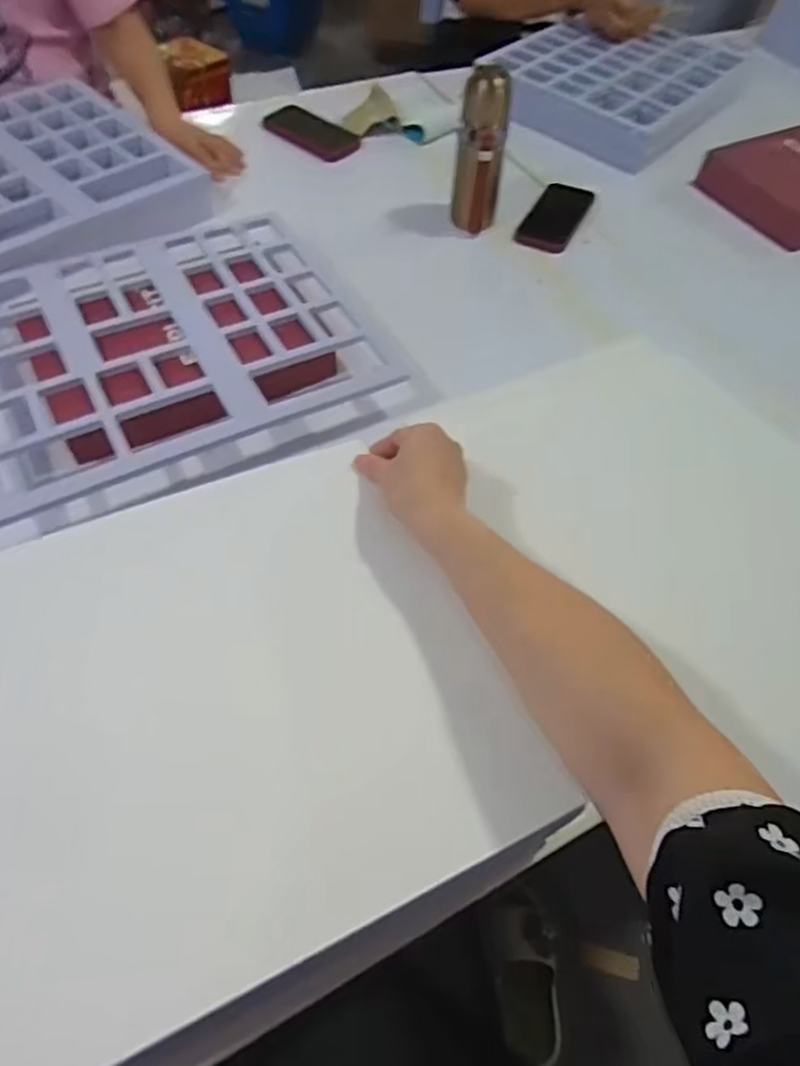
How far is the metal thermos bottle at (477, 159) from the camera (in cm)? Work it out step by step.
Opposite edges: (492, 63), (469, 235)
Real size across the line of sight ≈ 23.5 cm
Apparent size = √((492 - 469)² + (235 - 63)²) = 174 px
Focal length ≈ 640 px
Depth = focal length × real size / apparent size = 640 × 23.5 / 174 = 86.4 cm
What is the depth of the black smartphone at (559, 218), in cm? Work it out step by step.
Opposite edges: (574, 187), (535, 250)
Real size across the line of sight ≈ 10.9 cm
Apparent size = √((574 - 535)² + (250 - 187)²) = 74 px
Depth = focal length × real size / apparent size = 640 × 10.9 / 74 = 94.3 cm
